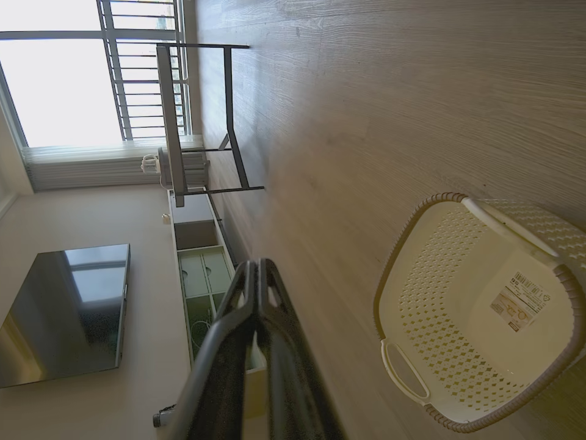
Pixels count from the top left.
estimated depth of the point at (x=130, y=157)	3175 mm
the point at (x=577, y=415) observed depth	403 mm
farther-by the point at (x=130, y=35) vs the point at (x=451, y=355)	2366 mm
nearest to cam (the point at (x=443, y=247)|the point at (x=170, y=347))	the point at (x=443, y=247)
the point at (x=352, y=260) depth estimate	892 mm
